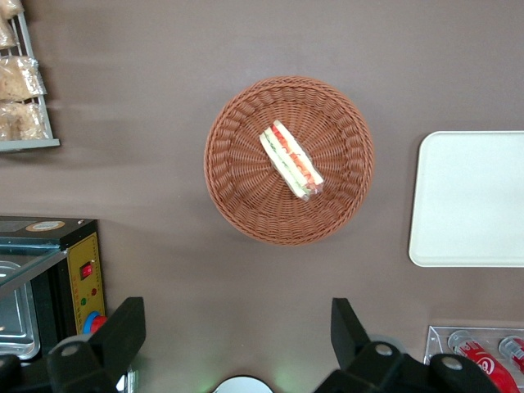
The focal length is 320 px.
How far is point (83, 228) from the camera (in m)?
0.58
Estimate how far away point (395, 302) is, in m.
0.66
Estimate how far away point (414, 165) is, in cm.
59.6
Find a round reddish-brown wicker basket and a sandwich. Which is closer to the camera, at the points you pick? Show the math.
Round reddish-brown wicker basket: at (238, 188), depth: about 60.0 cm
Sandwich: at (291, 160), depth: about 50.6 cm
Comparison: 50.6 < 60.0
Closer: sandwich
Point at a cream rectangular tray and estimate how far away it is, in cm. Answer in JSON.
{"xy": [471, 201], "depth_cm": 60.6}
